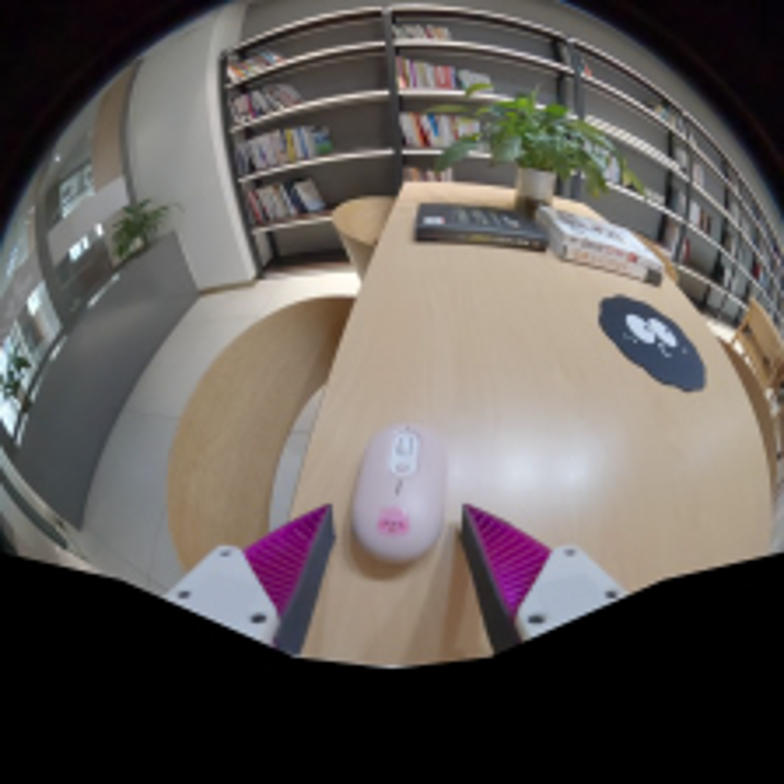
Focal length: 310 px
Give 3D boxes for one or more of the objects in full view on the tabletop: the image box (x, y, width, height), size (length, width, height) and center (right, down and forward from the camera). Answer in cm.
- pink computer mouse: [354, 424, 94, 140], [9.9, 5.7, 3.5], [0.7, 6.6, 19.8] cm

